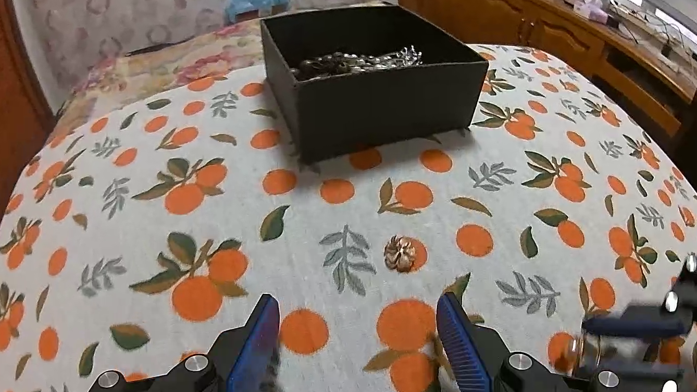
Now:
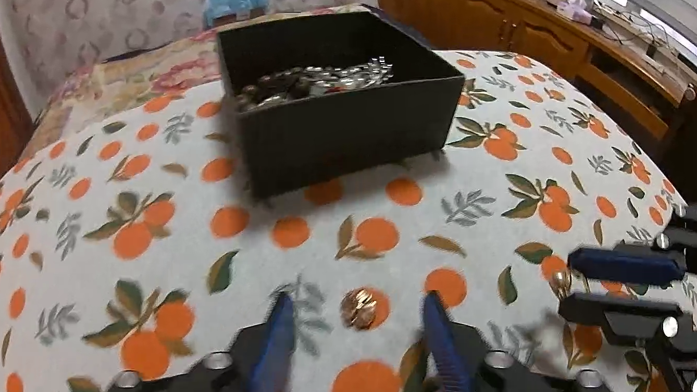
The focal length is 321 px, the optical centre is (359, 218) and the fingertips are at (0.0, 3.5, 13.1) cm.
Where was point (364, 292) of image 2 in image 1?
[404, 240]
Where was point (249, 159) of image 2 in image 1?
[300, 127]
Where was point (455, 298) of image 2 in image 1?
[482, 250]
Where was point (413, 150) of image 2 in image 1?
[441, 127]
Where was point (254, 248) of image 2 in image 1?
[304, 203]
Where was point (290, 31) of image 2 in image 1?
[329, 20]
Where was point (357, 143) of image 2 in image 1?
[395, 117]
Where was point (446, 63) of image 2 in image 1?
[471, 50]
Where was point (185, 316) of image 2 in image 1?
[239, 261]
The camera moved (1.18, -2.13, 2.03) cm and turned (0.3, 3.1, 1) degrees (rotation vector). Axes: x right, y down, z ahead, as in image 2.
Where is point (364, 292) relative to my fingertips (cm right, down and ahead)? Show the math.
Same point in image 1: (404, 240)
Lens distortion: small
Without the rotation = (404, 240) rotated by (-0.3, -3.1, -1) degrees = (387, 241)
Parallax in y = 241 − 292 = -51 px
Pixels from centre = 241 − 218 = 23 px
Depth = (focal length × move down − pixels from centre × move ahead) ÷ parallax = (321 × (-2.13) − 23 × 2.03) ÷ (-51) = (-683.73 − 46.69) ÷ (-51) = -730.42 ÷ (-51) = 14.3 cm
Right of the camera = (x − centre x) × depth ÷ focal length = (364 − 359) × 14.3 ÷ 321 = 0.2 cm
Down from the camera = (y − centre y) × depth ÷ focal length = (292 − 218) × 14.3 ÷ 321 = 3.3 cm
Offset = (right, down, depth) − fingertips = (0.2, 3.3, 14.3) − (0.0, 3.5, 13.1) = (0.2, -0.2, 1.2) cm
Between the fingers? maybe
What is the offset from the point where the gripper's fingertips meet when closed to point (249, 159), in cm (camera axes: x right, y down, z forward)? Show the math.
Same point in image 1: (300, 127)
Lens distortion: too large to triangulate
Estimated depth ≈ 14.4 cm
Right of the camera ≈ -5.2 cm
Down from the camera ≈ -2.8 cm
Offset = (right, down, depth) − fingertips = (-5.2, -2.8, 14.4) − (0.0, 3.5, 13.1) = (-5.2, -6.3, 1.3) cm
Between the fingers? no
